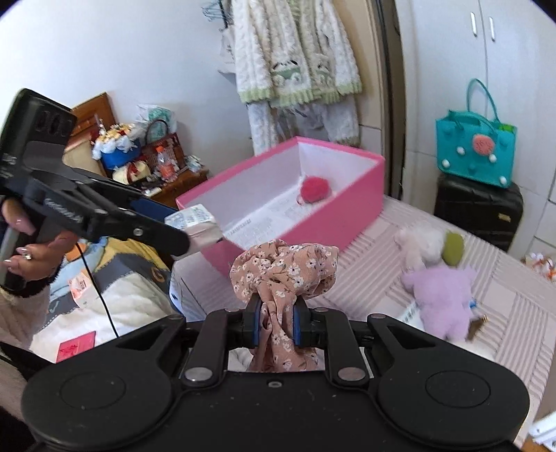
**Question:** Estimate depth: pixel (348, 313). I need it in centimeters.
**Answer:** It's roughly 31.2 cm from the lens.

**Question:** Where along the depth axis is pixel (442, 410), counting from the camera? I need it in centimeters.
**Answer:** I'd say 3.8 cm.

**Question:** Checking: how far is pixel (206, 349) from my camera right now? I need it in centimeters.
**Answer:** About 6.9 cm from the camera.

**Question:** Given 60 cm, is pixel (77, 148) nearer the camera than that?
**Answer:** No.

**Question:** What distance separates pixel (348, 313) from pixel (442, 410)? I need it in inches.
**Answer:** Straight line: 11.2 in.

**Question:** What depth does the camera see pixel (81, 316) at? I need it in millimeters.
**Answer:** I'd say 664 mm.

